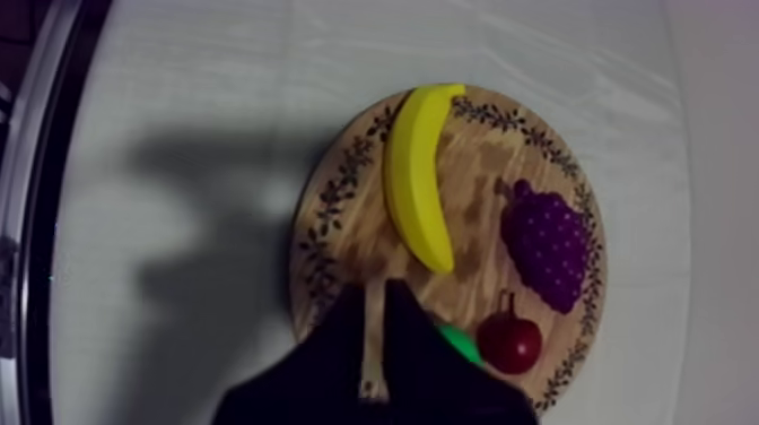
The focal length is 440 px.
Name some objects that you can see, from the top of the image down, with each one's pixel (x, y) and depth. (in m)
1. yellow banana: [410, 183]; 0.290 m
2. round wooden board: [343, 233]; 0.300 m
3. purple grape bunch: [546, 240]; 0.324 m
4. red cherry: [508, 343]; 0.314 m

